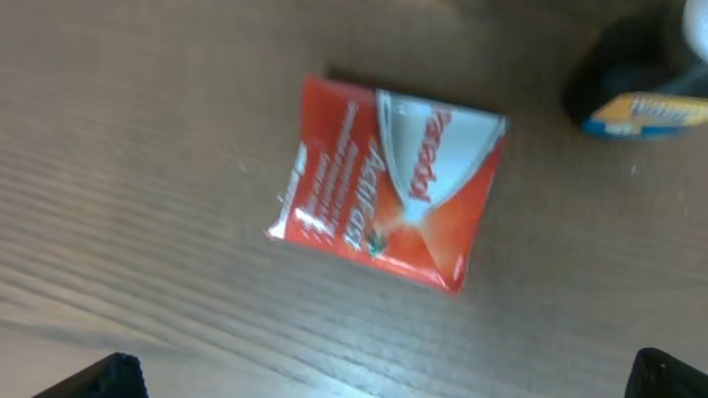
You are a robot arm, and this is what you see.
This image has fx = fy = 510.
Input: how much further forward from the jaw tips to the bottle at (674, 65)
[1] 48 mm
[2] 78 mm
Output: [2] 78 mm
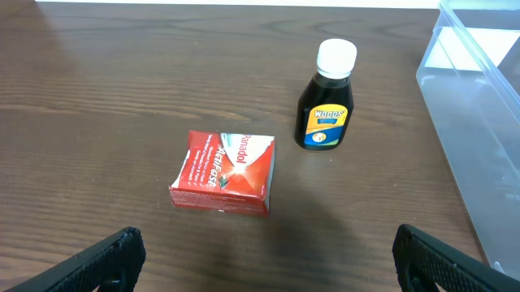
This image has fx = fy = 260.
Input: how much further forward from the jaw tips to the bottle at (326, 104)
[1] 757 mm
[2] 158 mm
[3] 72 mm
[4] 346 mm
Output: [2] 158 mm
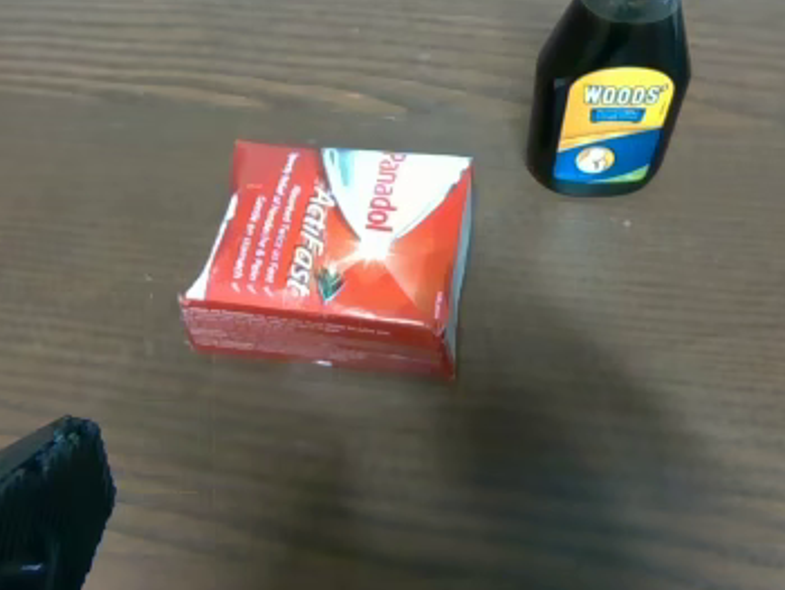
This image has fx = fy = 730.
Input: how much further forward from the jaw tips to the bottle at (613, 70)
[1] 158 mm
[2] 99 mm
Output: [1] 158 mm
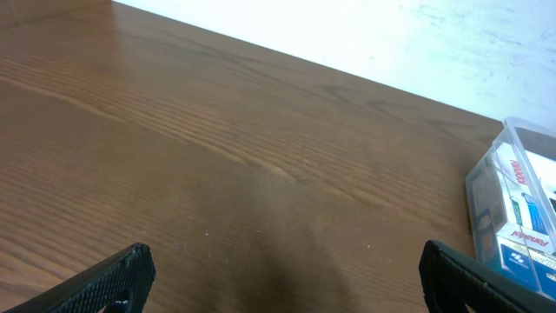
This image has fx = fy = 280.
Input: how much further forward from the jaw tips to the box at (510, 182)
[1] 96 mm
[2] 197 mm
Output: [2] 197 mm
